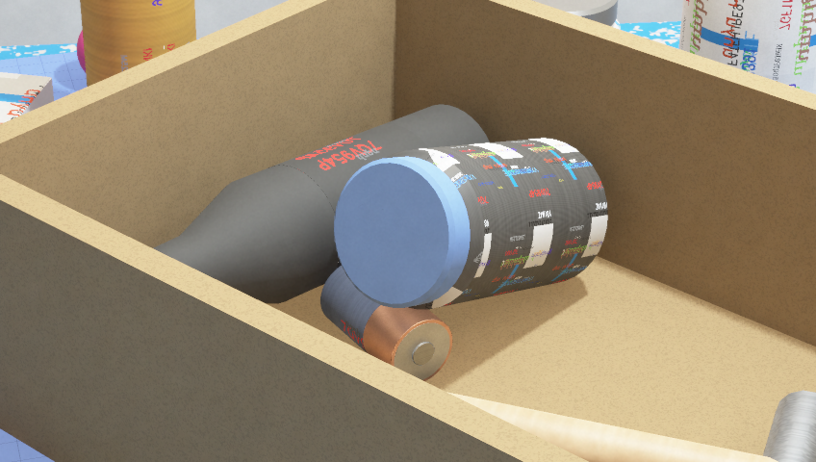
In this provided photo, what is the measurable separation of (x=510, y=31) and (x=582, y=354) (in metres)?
0.17

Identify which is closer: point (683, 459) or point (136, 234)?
point (683, 459)

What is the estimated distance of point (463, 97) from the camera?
0.97 meters

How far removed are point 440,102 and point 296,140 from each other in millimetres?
82

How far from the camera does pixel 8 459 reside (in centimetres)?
80.2

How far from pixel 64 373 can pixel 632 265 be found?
0.30m

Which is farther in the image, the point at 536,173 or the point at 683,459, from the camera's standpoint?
the point at 536,173

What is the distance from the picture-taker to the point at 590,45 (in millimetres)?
898

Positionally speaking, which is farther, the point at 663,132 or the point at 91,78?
the point at 91,78

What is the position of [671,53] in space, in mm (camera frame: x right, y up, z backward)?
(122, 82, -878)

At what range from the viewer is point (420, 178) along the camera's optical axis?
804mm

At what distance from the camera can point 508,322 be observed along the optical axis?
0.89m

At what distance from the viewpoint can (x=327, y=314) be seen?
87.6 centimetres

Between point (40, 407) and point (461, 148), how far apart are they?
0.21 meters

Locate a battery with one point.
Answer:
(388,328)

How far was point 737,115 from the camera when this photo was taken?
85.8 centimetres

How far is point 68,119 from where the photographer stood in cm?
81.9

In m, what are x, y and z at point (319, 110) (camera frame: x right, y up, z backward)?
(-0.044, 0.061, -0.952)
